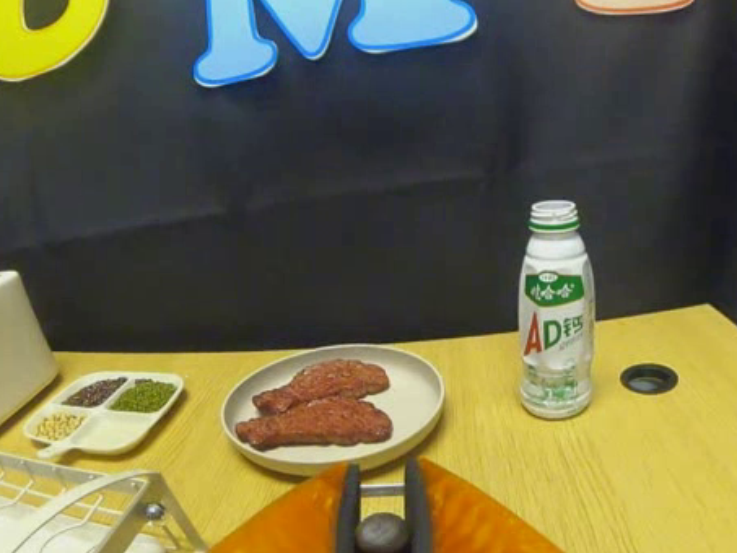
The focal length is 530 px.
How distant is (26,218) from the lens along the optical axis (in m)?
0.675

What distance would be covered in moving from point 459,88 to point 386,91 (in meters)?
0.084

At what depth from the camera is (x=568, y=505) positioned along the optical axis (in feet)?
1.035

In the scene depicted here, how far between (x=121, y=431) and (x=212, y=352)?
0.835ft

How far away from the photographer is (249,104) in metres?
0.597

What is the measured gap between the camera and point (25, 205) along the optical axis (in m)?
0.668

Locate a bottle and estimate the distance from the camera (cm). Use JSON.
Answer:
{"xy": [555, 313], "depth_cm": 38.1}

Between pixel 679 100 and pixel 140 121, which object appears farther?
pixel 140 121

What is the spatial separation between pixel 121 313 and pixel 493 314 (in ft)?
1.672

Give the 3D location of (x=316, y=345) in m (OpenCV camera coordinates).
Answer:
(-0.068, 0.103, 0.683)

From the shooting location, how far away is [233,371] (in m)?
0.611

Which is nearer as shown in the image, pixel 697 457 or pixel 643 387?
pixel 697 457

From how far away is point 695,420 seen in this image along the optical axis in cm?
37.1

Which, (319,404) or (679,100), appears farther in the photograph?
(679,100)

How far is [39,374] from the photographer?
1.849 feet

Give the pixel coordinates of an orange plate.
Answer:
(492, 545)

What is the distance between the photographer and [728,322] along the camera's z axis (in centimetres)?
52.8

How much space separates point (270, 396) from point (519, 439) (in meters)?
0.236

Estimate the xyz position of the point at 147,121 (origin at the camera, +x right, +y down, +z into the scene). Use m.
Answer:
(-0.285, -0.225, 0.615)

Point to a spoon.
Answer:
[383,542]
